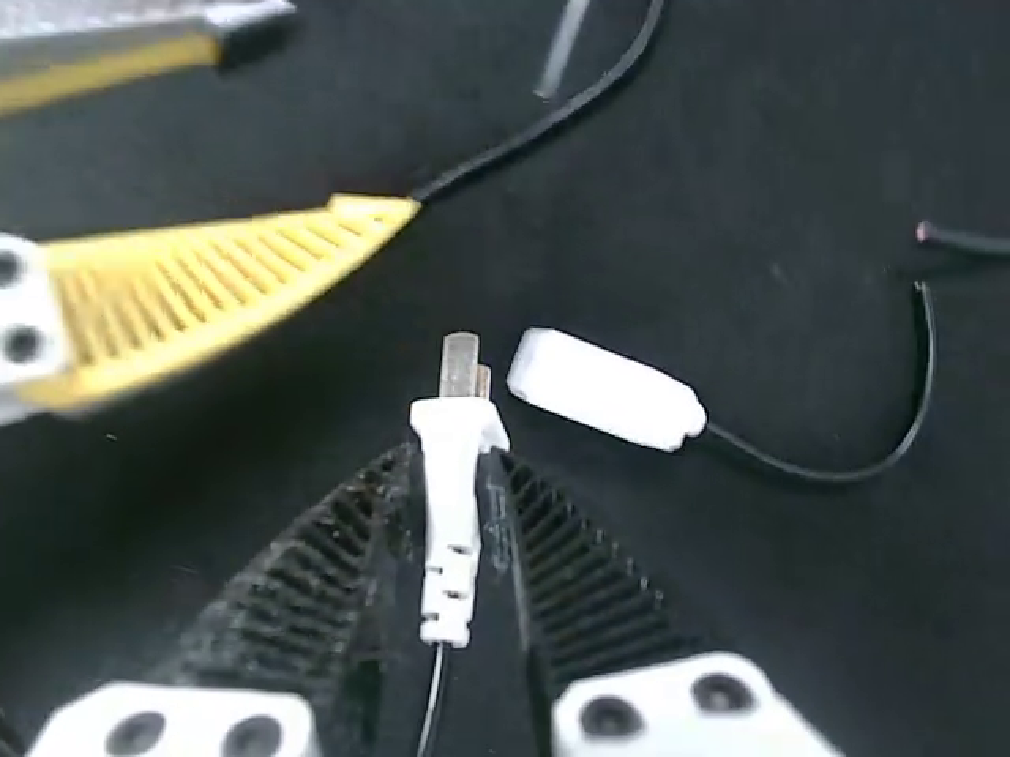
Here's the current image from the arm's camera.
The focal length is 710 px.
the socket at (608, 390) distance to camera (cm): 19
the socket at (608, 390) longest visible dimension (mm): 57
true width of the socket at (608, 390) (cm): 2
